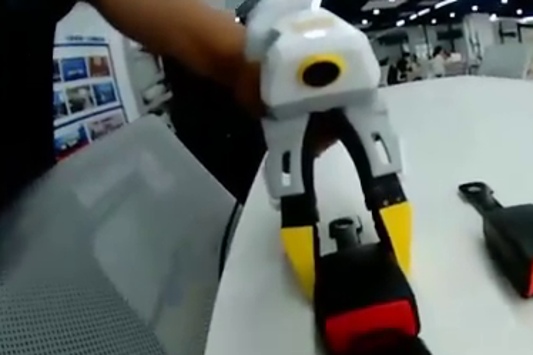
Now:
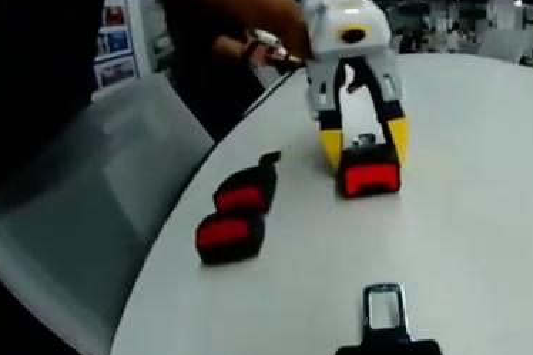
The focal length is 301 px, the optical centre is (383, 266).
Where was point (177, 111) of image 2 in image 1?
[183, 162]
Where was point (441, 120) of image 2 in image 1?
[529, 156]
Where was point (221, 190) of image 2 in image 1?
[328, 306]
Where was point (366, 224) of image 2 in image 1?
out of view
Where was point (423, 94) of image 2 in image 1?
[476, 124]
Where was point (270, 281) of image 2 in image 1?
out of view
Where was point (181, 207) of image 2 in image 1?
[224, 313]
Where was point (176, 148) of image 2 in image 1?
[190, 214]
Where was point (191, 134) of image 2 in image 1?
[207, 192]
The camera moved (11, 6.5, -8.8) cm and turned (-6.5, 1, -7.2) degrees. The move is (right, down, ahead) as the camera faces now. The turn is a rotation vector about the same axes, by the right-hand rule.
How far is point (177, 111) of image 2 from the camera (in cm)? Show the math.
In image 1: (183, 162)
Lens distortion: too large to triangulate
Estimated depth ~ 36.9 cm
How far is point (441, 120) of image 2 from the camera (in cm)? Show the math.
In image 1: (529, 156)
Lens distortion: too large to triangulate
Estimated depth ~ 40.2 cm
